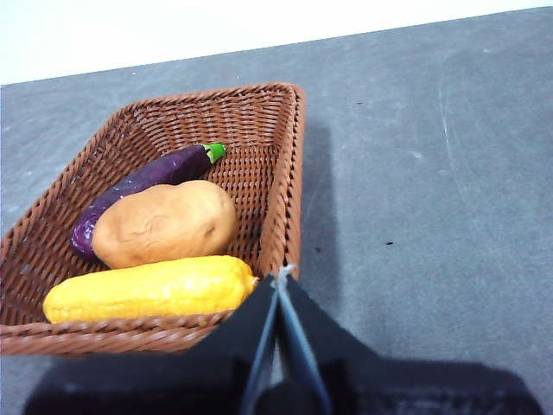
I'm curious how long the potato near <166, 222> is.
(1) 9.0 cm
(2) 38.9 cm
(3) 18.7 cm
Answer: 1
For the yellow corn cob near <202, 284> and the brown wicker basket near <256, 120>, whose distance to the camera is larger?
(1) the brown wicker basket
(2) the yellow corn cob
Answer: 1
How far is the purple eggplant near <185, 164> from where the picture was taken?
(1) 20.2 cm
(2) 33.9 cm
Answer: 2
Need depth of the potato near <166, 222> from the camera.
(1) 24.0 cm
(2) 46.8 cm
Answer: 1
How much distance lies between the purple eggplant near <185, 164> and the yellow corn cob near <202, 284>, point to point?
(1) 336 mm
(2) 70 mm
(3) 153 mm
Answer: 3
